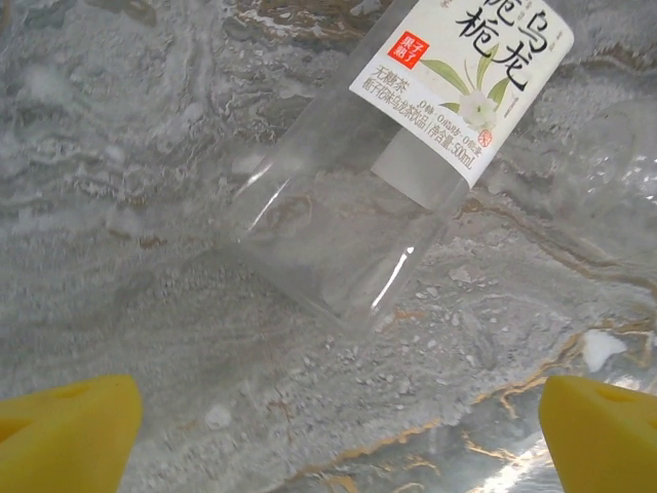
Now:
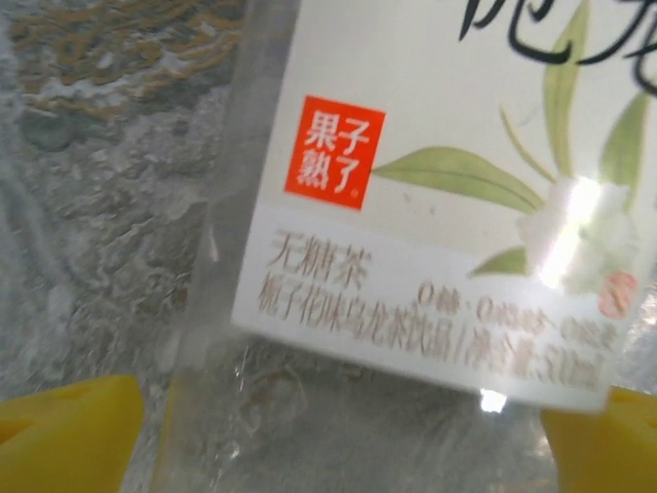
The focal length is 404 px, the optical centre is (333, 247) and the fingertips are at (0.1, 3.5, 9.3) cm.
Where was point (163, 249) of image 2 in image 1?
[268, 109]
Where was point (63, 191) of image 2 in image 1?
[229, 59]
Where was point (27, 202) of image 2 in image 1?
[205, 55]
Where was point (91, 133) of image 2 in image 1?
[260, 41]
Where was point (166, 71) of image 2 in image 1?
[312, 32]
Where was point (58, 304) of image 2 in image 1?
[191, 112]
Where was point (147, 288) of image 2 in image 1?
[249, 124]
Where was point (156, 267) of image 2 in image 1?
[260, 116]
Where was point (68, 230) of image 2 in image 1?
[220, 78]
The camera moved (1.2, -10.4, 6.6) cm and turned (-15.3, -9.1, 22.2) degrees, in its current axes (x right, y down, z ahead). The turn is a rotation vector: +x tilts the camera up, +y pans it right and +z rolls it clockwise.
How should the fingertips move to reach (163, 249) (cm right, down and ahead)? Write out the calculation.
Same point in image 1: (268, 109)
Lens distortion: small
Corrected for the turn = (268, 109) rotated by (15.3, 9.1, -22.2) degrees = (253, 9)
Disparity in y = 9 - 249 = -240 px
Pixels from centre = 9 - 247 = -238 px
Depth = (focal length * move down - pixels from centre * move ahead) / disparity = (404 * (-10.4) - (-238) * 6.6) / (-240) = (-4201.6 - (-1570.8)) / (-240) = -2630.8 / (-240) = 11.0 cm
Right of the camera = (x - centre x) * depth / focal length = (163 - 333) * 11.0 / 404 = -4.6 cm
Down from the camera = (y - centre y) * depth / focal length = (249 - 247) * 11.0 / 404 = 0.1 cm
Offset = (right, down, depth) - fingertips = (-4.6, 0.1, 11.0) - (0.1, 3.5, 9.3) = (-4.7, -3.4, 1.7) cm
Would the fingertips close on that exact spot? no
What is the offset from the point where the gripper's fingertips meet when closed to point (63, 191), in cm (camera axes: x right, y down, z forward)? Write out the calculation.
Same point in image 1: (229, 59)
Lens distortion: small
Corrected for the turn = (229, 59) rotated by (15.3, 9.1, -22.2) degrees = (191, -27)
Disparity in y = -27 - 191 = -218 px
Pixels from centre = -27 - 247 = -274 px
Depth = (focal length * move down - pixels from centre * move ahead) / disparity = (404 * (-10.4) - (-274) * 6.6) / (-218) = (-4201.6 - (-1808.4)) / (-218) = -2393.2 / (-218) = 11.0 cm
Right of the camera ≈ -7.5 cm
Down from the camera ≈ -1.5 cm
Offset = (right, down, depth) - fingertips = (-7.5, -1.5, 11.0) - (0.1, 3.5, 9.3) = (-7.6, -5.0, 1.7) cm
Would the fingertips close on that exact spot? no
